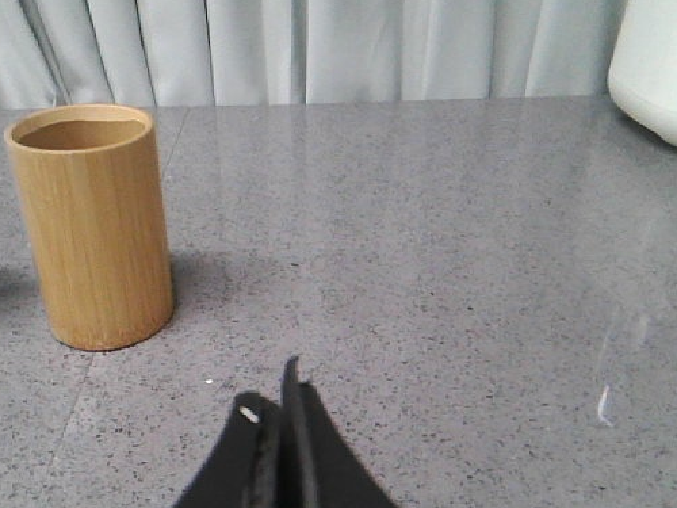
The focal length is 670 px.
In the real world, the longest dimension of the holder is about 149 millimeters.
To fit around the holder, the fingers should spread 79 millimeters.
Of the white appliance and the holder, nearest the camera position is the holder.
